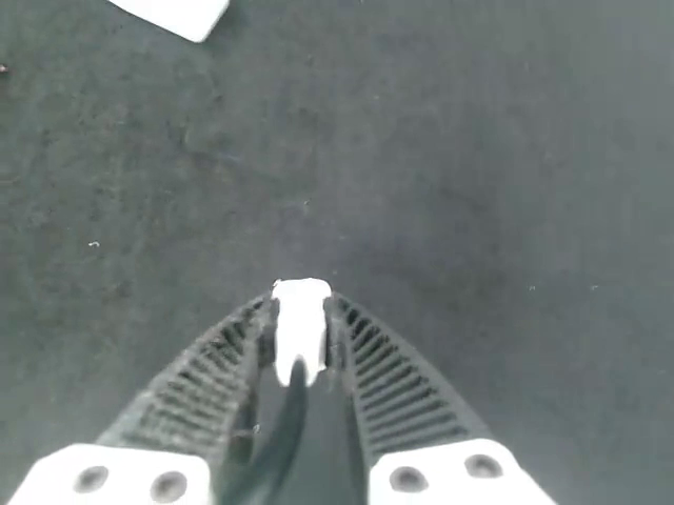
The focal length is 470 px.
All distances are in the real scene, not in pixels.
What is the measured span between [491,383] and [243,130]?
0.153 m

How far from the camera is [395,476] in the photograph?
0.075 meters

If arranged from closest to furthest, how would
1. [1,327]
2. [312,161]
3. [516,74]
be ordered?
1. [1,327]
2. [312,161]
3. [516,74]

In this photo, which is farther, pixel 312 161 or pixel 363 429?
pixel 312 161

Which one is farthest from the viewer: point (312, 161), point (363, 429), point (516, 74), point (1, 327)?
point (516, 74)

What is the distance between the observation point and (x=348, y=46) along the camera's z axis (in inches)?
8.67

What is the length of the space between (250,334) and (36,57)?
15.3cm

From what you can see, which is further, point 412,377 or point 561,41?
point 561,41

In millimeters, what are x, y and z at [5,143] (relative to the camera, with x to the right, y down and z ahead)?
(-127, -40, 175)

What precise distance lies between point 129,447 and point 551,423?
19.1 cm

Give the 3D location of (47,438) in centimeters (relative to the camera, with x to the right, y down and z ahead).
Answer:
(-10.3, 6.4, 16.3)

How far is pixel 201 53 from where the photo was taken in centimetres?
20.1

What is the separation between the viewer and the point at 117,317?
0.575 ft

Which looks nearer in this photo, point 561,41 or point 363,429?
point 363,429

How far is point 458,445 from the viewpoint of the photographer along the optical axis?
80 mm

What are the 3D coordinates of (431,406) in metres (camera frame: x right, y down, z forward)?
(0.016, 0.029, 0.091)

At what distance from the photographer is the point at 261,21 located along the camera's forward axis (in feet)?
0.692

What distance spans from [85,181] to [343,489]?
0.154 meters

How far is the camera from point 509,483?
74 mm

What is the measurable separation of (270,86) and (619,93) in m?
0.191

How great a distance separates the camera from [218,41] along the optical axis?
0.204m

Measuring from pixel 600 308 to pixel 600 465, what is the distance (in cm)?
7.2

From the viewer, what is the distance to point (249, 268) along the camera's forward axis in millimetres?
191
